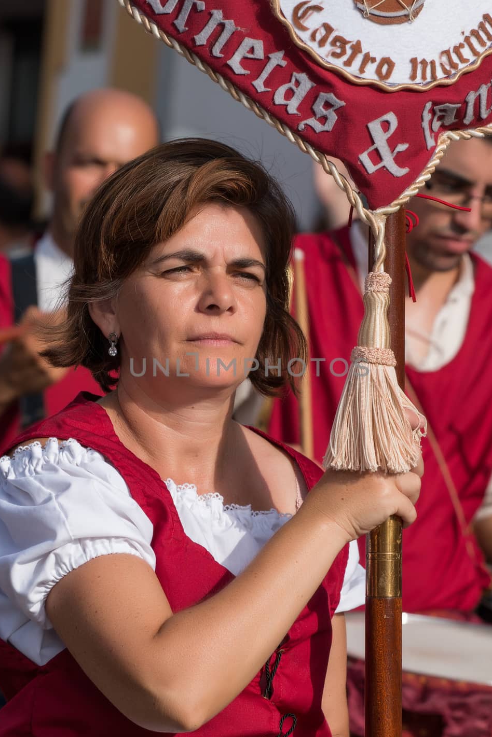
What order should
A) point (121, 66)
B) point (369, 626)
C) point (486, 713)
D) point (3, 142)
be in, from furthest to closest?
point (3, 142) > point (121, 66) > point (486, 713) > point (369, 626)

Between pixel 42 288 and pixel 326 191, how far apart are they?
81.2 inches

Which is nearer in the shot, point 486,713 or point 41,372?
point 486,713

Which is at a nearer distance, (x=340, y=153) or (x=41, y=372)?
(x=340, y=153)

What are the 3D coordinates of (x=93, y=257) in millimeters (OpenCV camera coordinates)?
(-216, -157, 3160)

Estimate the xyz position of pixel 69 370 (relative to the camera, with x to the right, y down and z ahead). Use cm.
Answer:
(-44, 0, 554)

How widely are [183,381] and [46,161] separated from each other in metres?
4.12

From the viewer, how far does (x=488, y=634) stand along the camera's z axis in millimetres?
4380

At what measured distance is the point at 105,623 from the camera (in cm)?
251

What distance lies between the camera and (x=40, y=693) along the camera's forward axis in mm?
2784

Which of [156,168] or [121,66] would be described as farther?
[121,66]

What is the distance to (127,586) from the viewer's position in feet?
8.37

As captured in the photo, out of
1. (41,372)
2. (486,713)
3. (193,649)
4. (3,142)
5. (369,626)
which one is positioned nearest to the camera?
(193,649)

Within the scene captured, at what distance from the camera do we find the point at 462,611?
4895mm

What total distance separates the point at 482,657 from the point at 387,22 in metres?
1.48

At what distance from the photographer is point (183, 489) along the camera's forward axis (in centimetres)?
303

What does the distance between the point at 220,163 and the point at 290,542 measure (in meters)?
0.67

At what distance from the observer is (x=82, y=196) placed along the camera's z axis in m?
6.18

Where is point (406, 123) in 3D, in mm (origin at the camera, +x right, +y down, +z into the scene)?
(215, -328, 2984)

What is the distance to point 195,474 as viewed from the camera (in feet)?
10.3

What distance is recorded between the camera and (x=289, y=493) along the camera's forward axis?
131 inches

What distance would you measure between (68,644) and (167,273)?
0.59 metres

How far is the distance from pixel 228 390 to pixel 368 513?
0.44 meters
